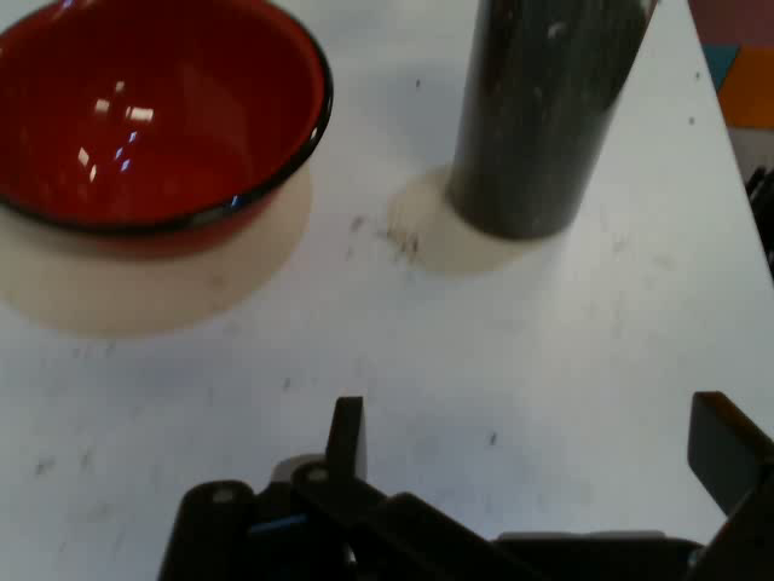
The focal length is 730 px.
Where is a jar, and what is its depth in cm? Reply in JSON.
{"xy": [541, 109], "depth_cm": 28.3}
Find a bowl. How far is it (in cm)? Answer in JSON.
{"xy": [144, 109], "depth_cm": 37.5}
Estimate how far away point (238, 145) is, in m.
0.371
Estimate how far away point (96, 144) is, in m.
0.364
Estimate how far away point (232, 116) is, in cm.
37.2
